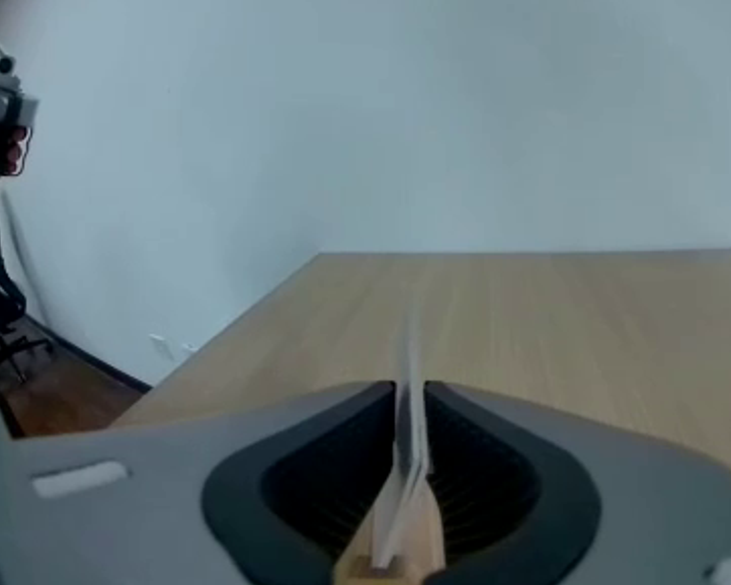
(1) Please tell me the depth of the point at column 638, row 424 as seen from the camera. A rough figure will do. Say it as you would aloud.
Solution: seventeen centimetres
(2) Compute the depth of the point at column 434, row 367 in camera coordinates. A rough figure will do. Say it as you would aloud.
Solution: twenty-eight centimetres
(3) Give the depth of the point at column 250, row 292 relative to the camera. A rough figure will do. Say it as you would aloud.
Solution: seventy-two centimetres
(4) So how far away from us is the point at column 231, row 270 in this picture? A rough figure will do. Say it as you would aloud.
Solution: seventy-one centimetres
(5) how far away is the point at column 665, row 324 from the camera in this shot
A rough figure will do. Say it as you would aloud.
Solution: twenty-four centimetres
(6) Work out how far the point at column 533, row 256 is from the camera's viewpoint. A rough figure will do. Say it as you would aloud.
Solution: forty-three centimetres
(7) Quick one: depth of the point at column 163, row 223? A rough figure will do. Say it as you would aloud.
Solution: seventy-four centimetres
